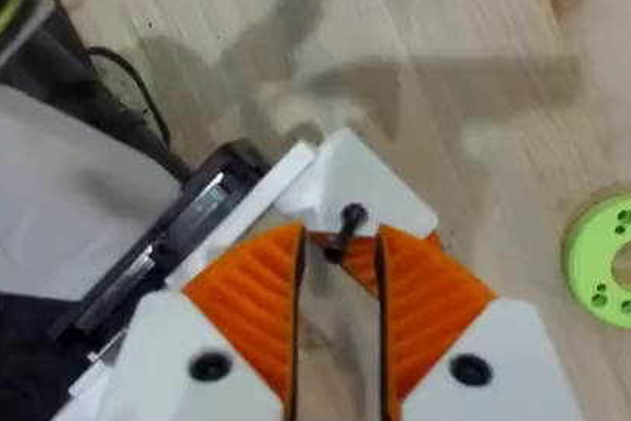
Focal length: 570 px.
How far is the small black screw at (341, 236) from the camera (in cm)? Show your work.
Actual size ≈ 2.5 cm
Opposite edges: (328, 260), (360, 205)
Apparent size = √((360 − 328)² + (260 − 205)²) = 64 px
Distance from the camera = focal length × actual size / apparent size = 570 × 2.5 / 64 = 22.3 cm
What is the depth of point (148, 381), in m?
0.112
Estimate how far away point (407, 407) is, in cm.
10.6
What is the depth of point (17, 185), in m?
0.151
